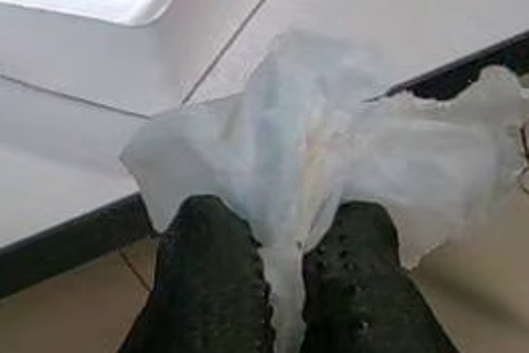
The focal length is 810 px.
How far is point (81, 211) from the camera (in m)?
0.200
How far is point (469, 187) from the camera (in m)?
0.095
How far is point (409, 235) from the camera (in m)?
0.092
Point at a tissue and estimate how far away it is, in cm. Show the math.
Position in the image: (345, 149)
Opposite edges: (267, 56), (424, 257)
Size in pixels = √((424 − 267)² + (257 − 56)²) = 255 px
True size ≈ 3.0 cm
Distance from the camera = focal length × true size ÷ size in pixels = 810 × 3.0 ÷ 255 = 9.5 cm
